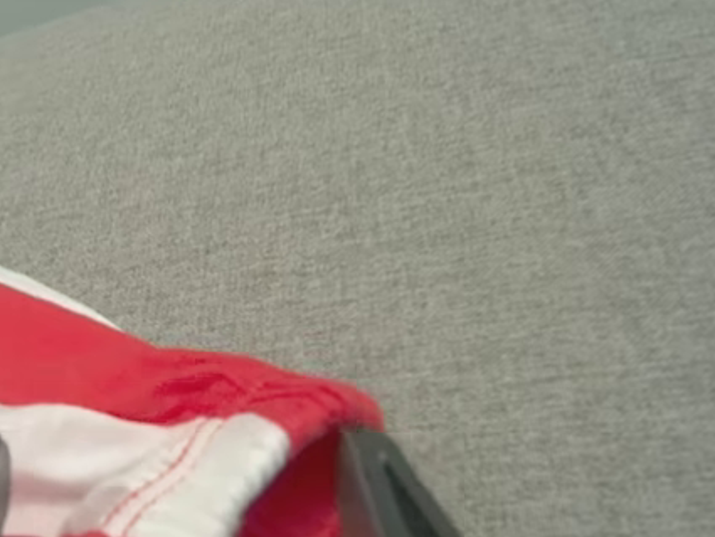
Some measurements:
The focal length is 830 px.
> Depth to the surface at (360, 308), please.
It's 16.6 cm away.
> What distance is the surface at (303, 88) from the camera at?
Looks like 22.9 cm.
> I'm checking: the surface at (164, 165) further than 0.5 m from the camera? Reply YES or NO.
NO
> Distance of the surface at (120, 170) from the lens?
The depth is 21.7 cm.
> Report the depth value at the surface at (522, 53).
21.8 cm.
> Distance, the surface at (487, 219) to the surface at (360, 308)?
That's roughly 3.2 cm.
